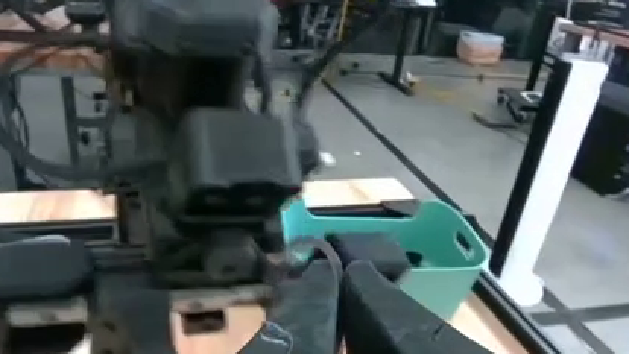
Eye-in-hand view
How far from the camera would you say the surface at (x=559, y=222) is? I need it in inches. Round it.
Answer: 98
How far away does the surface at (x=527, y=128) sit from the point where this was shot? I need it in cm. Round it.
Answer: 376
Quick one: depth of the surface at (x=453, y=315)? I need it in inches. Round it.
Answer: 21
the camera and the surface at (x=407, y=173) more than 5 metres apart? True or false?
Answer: False
